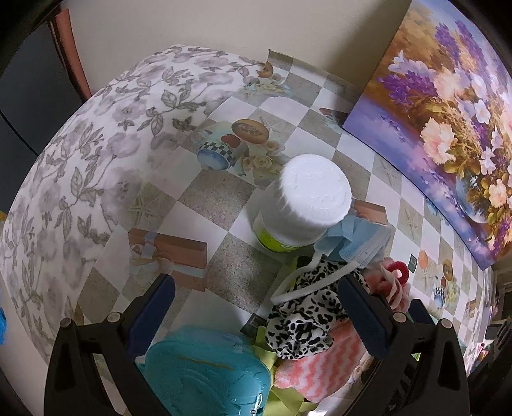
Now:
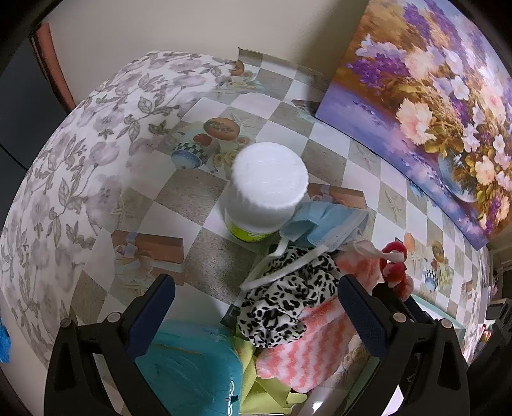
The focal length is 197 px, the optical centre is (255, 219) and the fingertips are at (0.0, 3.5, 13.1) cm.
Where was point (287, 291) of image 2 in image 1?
[321, 304]
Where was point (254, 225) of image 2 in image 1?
[290, 237]
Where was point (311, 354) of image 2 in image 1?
[328, 365]
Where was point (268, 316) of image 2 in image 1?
[301, 330]
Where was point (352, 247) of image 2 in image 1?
[378, 264]
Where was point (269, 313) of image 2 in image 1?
[302, 326]
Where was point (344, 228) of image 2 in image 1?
[372, 246]
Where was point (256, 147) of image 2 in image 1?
[303, 158]
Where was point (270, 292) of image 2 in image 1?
[305, 306]
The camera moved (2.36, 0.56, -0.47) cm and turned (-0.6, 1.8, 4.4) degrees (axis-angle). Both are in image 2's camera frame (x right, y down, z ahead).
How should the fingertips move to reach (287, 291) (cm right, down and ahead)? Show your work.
In image 1: (321, 304)
Lens distortion: too large to triangulate
Depth ≈ 13.3 cm
Right of the camera ≈ 2.4 cm
Down from the camera ≈ 5.1 cm
From the fingertips = (right, down, depth) − fingertips = (2.4, 5.1, 13.3) − (0.0, 3.5, 13.1) = (2.4, 1.6, 0.2) cm
Between the fingers? maybe
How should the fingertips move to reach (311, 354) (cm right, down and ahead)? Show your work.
In image 1: (328, 365)
Lens distortion: too large to triangulate
Depth ≈ 14.9 cm
Right of the camera ≈ 5.3 cm
Down from the camera ≈ 12.7 cm
From the fingertips = (right, down, depth) − fingertips = (5.3, 12.7, 14.9) − (0.0, 3.5, 13.1) = (5.3, 9.2, 1.8) cm
Between the fingers? no
